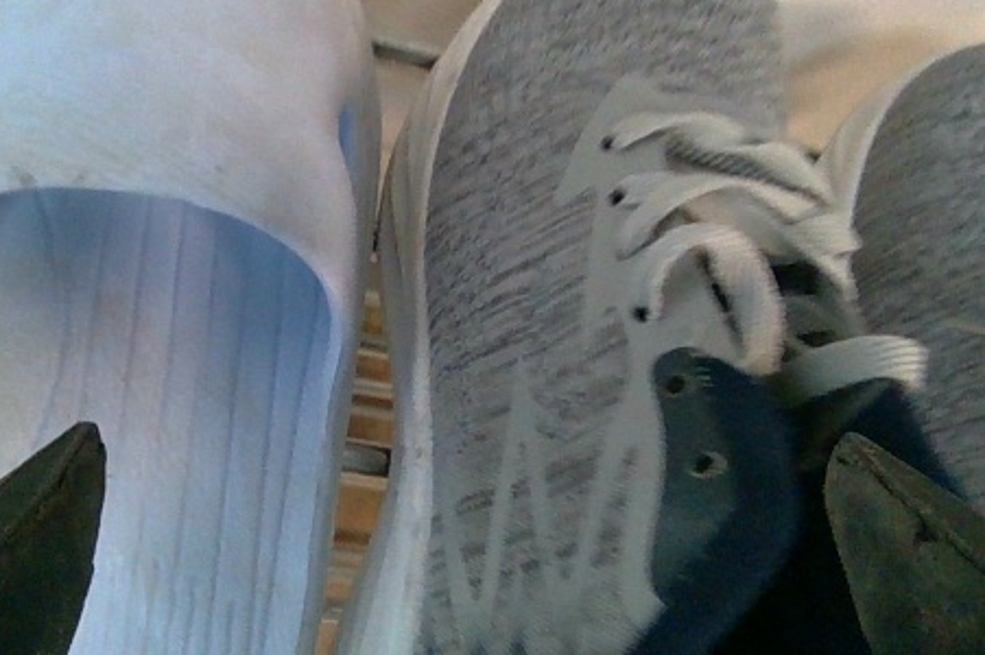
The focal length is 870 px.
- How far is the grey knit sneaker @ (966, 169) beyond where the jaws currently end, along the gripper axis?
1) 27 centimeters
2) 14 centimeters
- 2
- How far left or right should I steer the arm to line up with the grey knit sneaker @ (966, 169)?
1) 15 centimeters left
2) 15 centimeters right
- 2
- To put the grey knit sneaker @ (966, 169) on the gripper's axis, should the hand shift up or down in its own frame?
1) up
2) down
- 2
